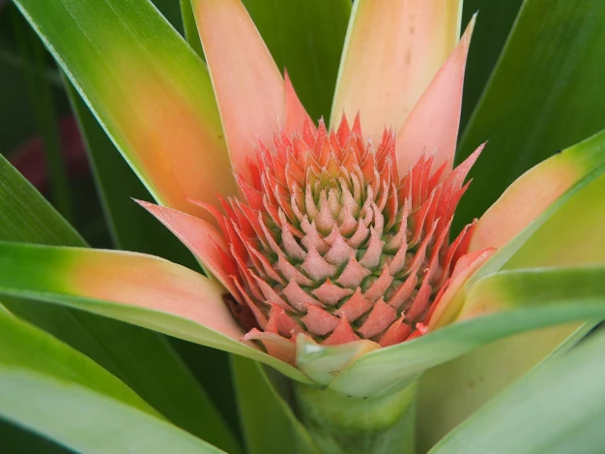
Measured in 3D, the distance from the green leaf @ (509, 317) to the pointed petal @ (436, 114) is 10.9 centimetres.
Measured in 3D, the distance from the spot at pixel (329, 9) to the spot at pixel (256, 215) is 9.7 centimetres.
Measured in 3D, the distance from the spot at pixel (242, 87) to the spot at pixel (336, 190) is 5.2 centimetres.
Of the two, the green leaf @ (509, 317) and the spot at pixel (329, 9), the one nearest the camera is the green leaf @ (509, 317).
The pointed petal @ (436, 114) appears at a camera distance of 31.6 centimetres.
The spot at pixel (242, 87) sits 32.0 centimetres from the camera.
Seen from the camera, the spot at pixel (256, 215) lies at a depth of 29.9 centimetres.
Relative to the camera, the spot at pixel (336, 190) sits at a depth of 29.1 centimetres.
